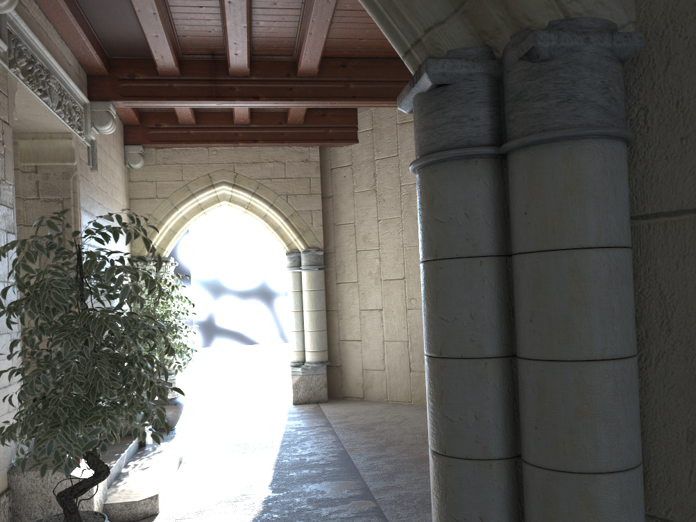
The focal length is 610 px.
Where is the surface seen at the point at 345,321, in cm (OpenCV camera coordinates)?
(-3, 71, 714)

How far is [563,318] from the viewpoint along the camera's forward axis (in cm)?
128

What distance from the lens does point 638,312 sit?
140 centimetres

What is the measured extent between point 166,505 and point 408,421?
8.73 ft

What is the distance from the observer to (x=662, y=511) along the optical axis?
1.35 m

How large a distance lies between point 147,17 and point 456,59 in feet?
11.4

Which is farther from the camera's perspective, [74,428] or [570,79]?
[74,428]

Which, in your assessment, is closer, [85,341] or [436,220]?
[436,220]

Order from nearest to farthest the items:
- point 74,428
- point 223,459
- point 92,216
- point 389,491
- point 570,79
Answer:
1. point 570,79
2. point 74,428
3. point 389,491
4. point 223,459
5. point 92,216

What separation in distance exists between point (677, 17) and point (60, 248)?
2305 millimetres

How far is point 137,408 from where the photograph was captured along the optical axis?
250 cm

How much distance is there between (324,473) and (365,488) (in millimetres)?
449

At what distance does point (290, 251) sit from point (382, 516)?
4245mm

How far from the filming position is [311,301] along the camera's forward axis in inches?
275

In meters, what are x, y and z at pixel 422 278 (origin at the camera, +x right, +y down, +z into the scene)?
(0.18, 0.04, 1.52)

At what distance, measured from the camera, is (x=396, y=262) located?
22.1ft

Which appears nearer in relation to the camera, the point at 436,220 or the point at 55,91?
the point at 436,220

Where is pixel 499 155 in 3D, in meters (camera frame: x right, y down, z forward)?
(0.35, -0.24, 1.43)

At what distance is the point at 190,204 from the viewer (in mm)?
6941

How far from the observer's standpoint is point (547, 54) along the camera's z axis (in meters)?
1.30

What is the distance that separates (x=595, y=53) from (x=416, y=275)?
5346 millimetres

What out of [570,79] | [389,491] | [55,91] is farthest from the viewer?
[55,91]

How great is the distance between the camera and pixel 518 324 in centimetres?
136
